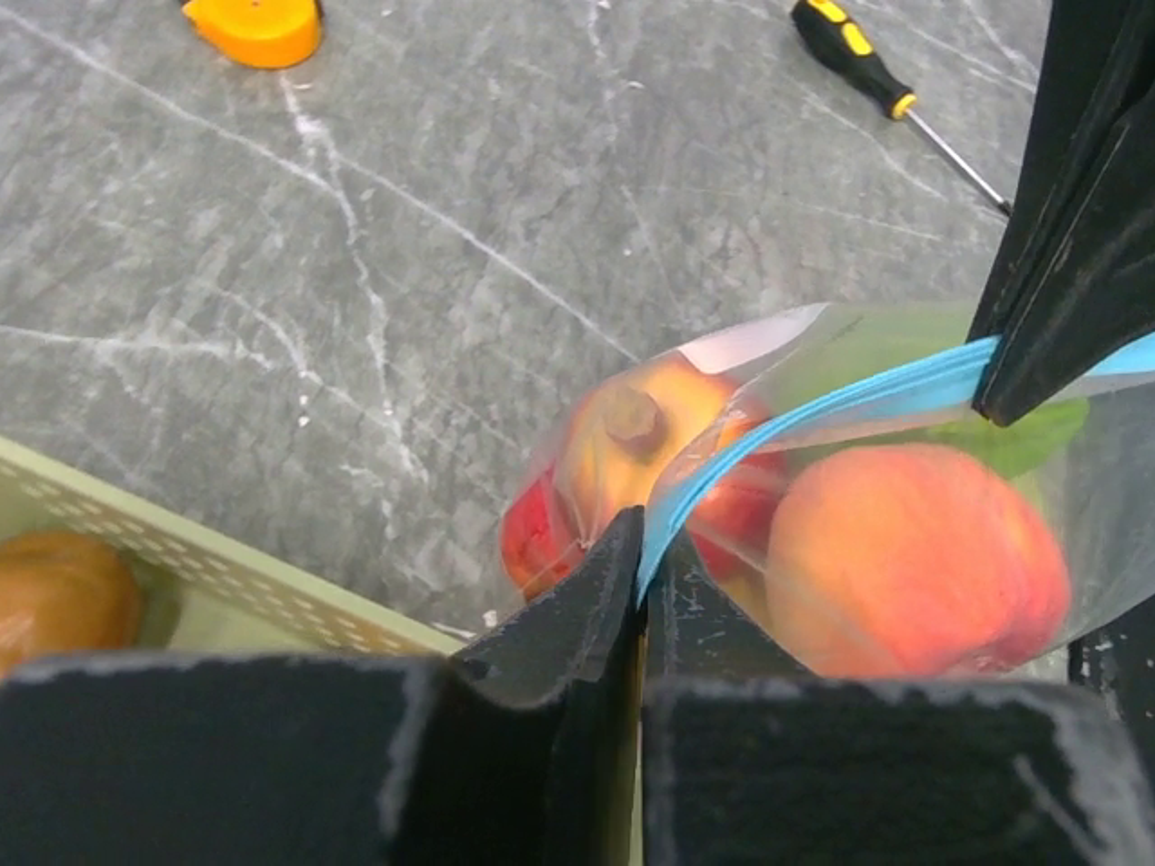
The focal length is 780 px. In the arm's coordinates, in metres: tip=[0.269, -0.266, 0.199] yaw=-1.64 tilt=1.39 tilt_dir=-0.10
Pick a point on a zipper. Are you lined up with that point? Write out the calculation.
Zipper: at (840, 405)
Spot straight below the gripper: (600, 701)
Offset right in the image ≈ 0.034 m
Offset up in the image ≈ 0.020 m
Image right, in the arm's axes = (cos(yaw), sin(yaw)) = (cos(-1.64), sin(-1.64)) = (-0.069, -0.998)
Image up, in the arm's axes = (-sin(yaw), cos(yaw)) = (0.998, -0.069)
Move = offset right * image right + offset up * image up = 0.034 * (-0.069, -0.998) + 0.020 * (0.998, -0.069) = (0.018, -0.035) m
Target = tip + move = (0.269, -0.266) + (0.018, -0.035) = (0.287, -0.301) m
Length of the move = sqrt(0.018^2 + (-0.035)^2) = 0.039 m
Lined up (within 0.02 m)? 0.039 >= 0.02, so no
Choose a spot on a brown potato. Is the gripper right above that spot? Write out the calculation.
Brown potato: at (9, 605)
Spot straight below the gripper: (600, 701)
Offset right in the image ≈ -0.185 m
Offset up in the image ≈ 0.010 m
Image right, in the arm's axes = (cos(yaw), sin(yaw)) = (cos(-1.64), sin(-1.64)) = (-0.069, -0.998)
Image up, in the arm's axes = (-sin(yaw), cos(yaw)) = (0.998, -0.069)
Move = offset right * image right + offset up * image up = -0.185 * (-0.069, -0.998) + 0.010 * (0.998, -0.069) = (0.023, 0.184) m
Target = tip + move = (0.269, -0.266) + (0.023, 0.184) = (0.292, -0.082) m
Length of the move = sqrt(0.023^2 + 0.184^2) = 0.185 m
Lined up (within 0.02 m)? 0.185 >= 0.02, so no
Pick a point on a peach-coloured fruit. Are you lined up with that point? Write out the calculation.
Peach-coloured fruit: at (914, 560)
Spot straight below the gripper: (600, 701)
Offset right in the image ≈ 0.063 m
Offset up in the image ≈ 0.005 m
Image right, in the arm's axes = (cos(yaw), sin(yaw)) = (cos(-1.64), sin(-1.64)) = (-0.069, -0.998)
Image up, in the arm's axes = (-sin(yaw), cos(yaw)) = (0.998, -0.069)
Move = offset right * image right + offset up * image up = 0.063 * (-0.069, -0.998) + 0.005 * (0.998, -0.069) = (0.001, -0.063) m
Target = tip + move = (0.269, -0.266) + (0.001, -0.063) = (0.270, -0.329) m
Length of the move = sqrt(0.001^2 + (-0.063)^2) = 0.063 m
Lined up (within 0.02 m)? 0.063 >= 0.02, so no
